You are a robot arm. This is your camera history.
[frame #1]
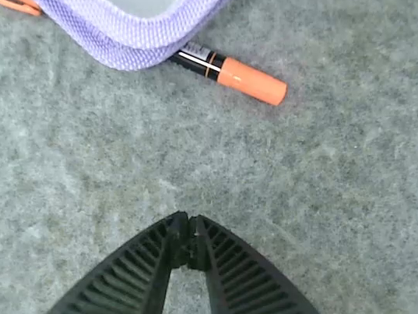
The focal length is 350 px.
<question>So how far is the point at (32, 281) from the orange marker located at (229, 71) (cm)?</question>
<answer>12 cm</answer>
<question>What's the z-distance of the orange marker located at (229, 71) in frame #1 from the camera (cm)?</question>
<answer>15 cm</answer>
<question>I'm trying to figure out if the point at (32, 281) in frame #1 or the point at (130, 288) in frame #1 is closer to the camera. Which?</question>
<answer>the point at (130, 288) in frame #1</answer>
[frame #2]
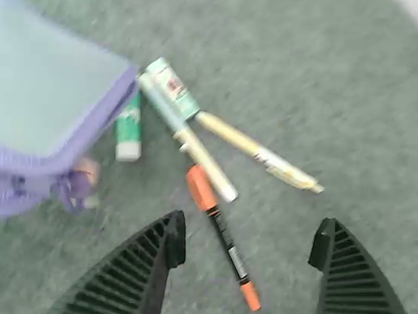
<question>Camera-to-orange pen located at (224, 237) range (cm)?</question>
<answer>32 cm</answer>
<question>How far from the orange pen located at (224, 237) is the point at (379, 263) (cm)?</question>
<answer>16 cm</answer>
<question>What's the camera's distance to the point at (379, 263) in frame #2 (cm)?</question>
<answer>34 cm</answer>
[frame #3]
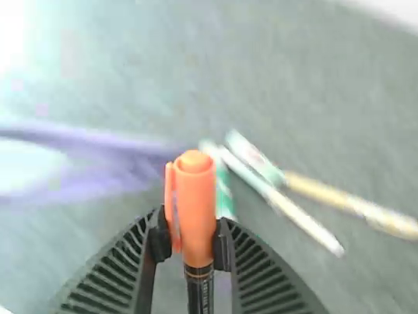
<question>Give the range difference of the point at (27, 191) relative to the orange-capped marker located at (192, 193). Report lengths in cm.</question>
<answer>26 cm</answer>
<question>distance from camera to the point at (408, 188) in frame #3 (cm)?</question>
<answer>35 cm</answer>
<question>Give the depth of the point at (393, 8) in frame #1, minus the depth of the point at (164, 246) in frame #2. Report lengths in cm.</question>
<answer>4 cm</answer>
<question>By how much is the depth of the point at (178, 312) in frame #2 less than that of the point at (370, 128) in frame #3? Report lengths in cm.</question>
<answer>8 cm</answer>
